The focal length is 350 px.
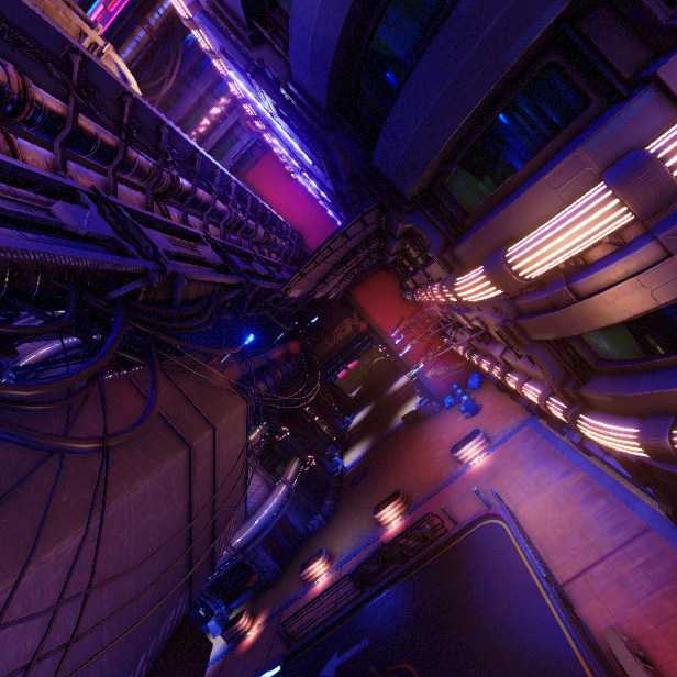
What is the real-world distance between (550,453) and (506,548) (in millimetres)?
4829

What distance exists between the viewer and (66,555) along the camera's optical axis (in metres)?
5.79

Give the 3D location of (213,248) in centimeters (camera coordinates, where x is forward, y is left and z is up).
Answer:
(1231, 441, 317)

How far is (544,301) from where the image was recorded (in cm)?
780

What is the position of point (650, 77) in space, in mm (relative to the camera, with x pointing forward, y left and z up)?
(5147, -4535, 3809)

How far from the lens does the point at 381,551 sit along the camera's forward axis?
720 inches

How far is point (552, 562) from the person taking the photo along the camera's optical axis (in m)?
11.9

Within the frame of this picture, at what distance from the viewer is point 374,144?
29.5 feet

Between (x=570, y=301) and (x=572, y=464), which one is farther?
(x=572, y=464)

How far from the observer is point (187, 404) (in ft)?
35.4

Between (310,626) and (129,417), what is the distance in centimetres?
1699

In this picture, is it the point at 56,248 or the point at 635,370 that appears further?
the point at 635,370

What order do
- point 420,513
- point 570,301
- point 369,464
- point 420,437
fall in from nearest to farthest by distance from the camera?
point 570,301 < point 420,513 < point 420,437 < point 369,464

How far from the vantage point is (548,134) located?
6.38 meters

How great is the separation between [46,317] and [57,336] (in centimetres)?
150

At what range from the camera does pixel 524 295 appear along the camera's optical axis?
330 inches

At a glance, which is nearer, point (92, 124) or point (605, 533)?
point (92, 124)

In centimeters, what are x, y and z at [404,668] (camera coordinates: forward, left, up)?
(1292, -240, -1197)

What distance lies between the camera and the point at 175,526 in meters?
9.10

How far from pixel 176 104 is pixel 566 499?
153 feet

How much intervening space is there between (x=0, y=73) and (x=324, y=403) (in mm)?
47312

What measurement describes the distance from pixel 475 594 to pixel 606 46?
53.0 feet

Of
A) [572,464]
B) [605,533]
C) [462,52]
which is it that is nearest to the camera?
[462,52]
